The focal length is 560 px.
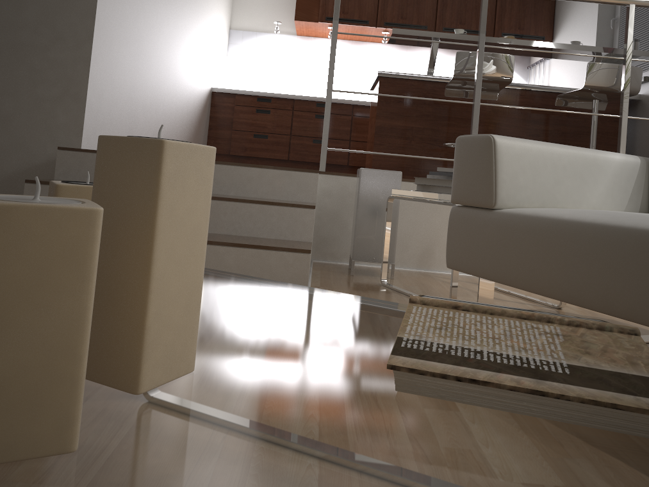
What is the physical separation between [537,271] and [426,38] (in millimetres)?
2933

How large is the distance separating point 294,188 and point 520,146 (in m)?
1.24

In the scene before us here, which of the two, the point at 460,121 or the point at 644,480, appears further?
the point at 460,121

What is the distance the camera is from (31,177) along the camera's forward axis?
2797mm

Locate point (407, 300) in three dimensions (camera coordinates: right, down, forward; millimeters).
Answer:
(301, 204, 2102)

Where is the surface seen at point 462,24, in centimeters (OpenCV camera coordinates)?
(144, -226, 558)

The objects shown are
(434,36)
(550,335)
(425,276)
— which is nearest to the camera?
(550,335)

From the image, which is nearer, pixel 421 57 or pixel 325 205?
pixel 325 205

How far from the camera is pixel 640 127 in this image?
4.01 m

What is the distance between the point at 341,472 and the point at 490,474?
9 cm

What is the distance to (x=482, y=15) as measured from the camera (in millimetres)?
2727

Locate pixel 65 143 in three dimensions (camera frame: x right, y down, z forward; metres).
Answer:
(-1.30, -0.50, 2.78)

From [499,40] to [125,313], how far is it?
12.9ft

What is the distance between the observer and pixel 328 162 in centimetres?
573

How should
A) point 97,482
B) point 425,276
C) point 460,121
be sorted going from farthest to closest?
point 460,121 > point 425,276 > point 97,482

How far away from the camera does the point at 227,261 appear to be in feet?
6.86

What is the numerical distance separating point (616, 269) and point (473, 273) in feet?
1.46

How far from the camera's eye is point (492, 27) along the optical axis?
5579 millimetres

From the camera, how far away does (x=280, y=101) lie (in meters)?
5.66

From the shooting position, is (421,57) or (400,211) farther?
(421,57)

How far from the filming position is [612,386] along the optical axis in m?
0.42

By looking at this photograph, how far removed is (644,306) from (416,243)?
175cm

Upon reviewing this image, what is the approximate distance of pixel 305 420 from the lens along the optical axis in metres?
0.40
